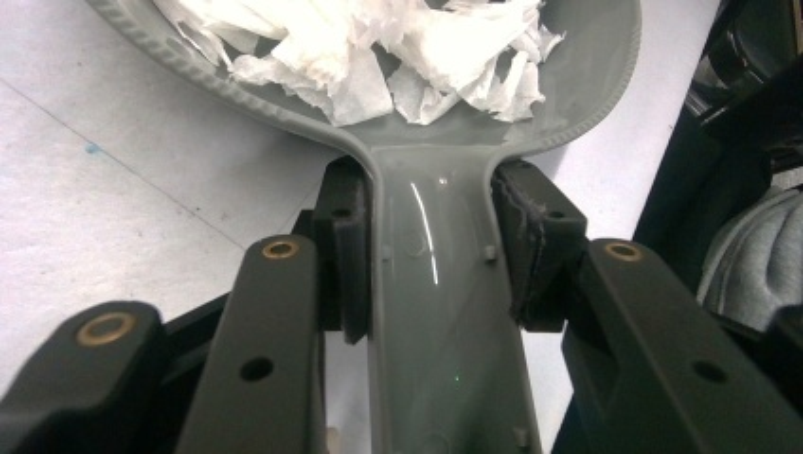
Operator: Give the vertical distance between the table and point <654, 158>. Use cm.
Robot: 0.0 centimeters
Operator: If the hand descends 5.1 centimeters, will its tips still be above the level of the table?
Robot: no
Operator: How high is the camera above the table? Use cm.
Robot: 11.8 centimeters
